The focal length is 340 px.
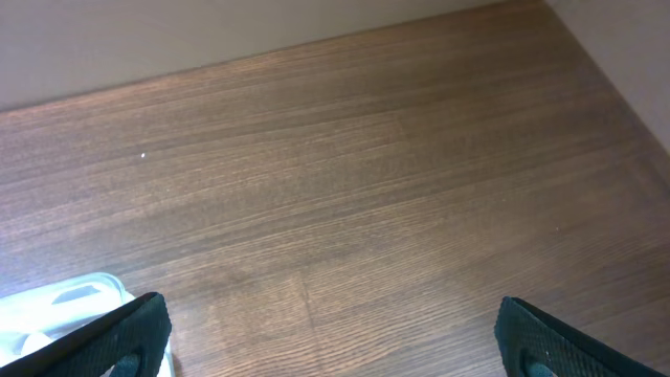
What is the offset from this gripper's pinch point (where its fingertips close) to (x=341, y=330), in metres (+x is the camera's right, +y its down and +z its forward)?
(0.010, 0.103, 0.231)

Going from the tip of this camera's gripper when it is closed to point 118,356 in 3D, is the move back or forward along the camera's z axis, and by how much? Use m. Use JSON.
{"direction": "back", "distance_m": 0.021}

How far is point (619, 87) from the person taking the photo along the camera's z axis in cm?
47.0

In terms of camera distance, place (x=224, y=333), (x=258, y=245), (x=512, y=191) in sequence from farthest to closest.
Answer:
(x=512, y=191) → (x=258, y=245) → (x=224, y=333)

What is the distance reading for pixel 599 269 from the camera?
0.366 metres

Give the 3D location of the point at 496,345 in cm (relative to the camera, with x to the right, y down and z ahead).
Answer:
(16.1, 15.4, 32.9)

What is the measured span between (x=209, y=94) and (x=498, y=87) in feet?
1.248

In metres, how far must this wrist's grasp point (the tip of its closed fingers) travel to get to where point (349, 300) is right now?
0.255

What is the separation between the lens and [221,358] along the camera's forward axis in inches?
12.19

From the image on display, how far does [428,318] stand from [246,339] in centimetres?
17.7

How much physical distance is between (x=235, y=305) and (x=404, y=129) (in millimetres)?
277

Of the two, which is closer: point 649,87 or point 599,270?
point 599,270

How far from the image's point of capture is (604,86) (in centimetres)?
47.1

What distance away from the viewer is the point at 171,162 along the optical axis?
38.3 centimetres

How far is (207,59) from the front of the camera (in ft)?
1.417

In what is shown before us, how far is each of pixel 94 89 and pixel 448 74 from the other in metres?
0.452

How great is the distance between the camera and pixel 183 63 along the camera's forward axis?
42.4cm

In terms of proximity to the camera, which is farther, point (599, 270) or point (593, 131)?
point (593, 131)

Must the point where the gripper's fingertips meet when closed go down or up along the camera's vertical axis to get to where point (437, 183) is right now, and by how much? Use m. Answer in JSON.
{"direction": "up", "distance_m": 0.039}

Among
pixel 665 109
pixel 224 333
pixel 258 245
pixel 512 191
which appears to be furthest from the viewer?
pixel 665 109

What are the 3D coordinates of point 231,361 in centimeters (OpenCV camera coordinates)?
(-9.2, 16.0, 30.9)

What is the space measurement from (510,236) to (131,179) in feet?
1.389

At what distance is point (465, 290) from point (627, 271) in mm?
187

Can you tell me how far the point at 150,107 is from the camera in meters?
0.409

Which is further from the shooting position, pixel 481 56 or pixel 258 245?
pixel 481 56

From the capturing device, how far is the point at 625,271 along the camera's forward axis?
367 millimetres

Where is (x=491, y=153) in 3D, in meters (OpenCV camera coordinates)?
(0.196, -0.041, 0.415)
